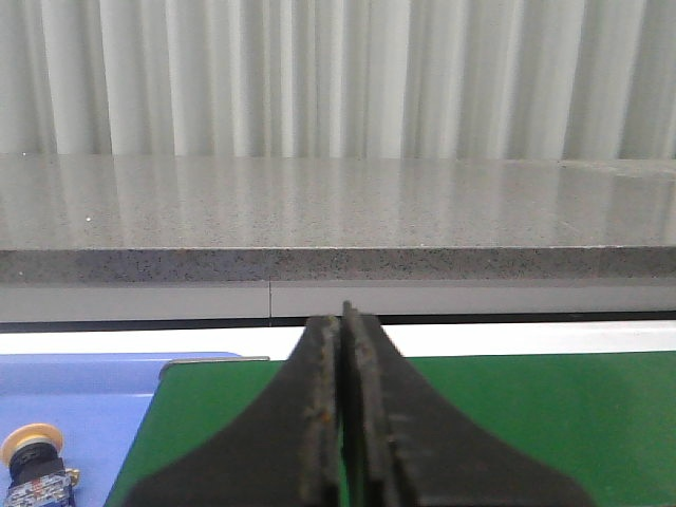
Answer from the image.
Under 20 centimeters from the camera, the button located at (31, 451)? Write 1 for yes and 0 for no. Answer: 0
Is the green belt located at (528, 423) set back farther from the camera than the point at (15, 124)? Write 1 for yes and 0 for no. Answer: 0
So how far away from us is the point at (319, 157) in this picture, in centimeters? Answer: Estimated at 114 centimeters.
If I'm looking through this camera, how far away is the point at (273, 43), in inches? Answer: 43 inches or so.
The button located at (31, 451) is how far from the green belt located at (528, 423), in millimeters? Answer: 328 millimeters or so.
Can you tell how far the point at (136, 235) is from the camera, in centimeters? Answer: About 60 centimeters from the camera.
